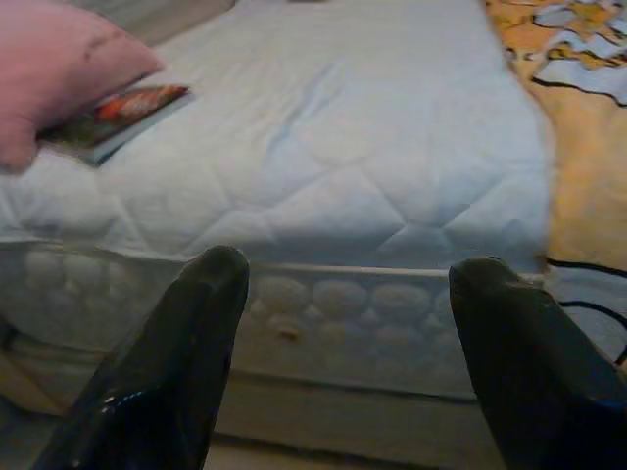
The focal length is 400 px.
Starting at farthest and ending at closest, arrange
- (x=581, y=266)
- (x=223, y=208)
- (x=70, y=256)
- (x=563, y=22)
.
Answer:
(x=563, y=22), (x=70, y=256), (x=223, y=208), (x=581, y=266)

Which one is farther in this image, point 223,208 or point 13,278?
point 13,278

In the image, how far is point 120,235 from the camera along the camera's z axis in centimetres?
48.5

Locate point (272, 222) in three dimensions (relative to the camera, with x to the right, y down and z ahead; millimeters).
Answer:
(-48, -14, 413)

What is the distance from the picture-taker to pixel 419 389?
0.50 metres

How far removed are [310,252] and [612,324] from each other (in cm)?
28.7

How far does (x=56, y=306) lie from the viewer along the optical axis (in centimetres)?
59.8

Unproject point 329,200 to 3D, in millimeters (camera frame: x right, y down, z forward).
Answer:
(10, -37, 410)

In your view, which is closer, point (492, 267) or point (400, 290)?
point (492, 267)

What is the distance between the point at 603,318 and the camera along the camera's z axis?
1.192 feet

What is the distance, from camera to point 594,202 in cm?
34.4

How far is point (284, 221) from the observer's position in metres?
0.41

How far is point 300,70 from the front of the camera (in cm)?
68.2

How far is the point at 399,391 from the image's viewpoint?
1.671 ft

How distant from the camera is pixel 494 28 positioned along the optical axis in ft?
2.28

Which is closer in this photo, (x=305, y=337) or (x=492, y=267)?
(x=492, y=267)

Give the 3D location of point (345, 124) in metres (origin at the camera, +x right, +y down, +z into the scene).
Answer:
(0.032, -0.138, 0.494)

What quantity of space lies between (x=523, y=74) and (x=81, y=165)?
593 mm

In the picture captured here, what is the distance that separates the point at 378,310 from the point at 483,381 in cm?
35.1

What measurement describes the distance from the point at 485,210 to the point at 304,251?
17.9 cm

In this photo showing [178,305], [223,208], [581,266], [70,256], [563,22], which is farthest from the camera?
[563,22]

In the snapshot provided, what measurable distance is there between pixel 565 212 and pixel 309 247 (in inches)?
9.33

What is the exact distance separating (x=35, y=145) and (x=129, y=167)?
0.17 meters
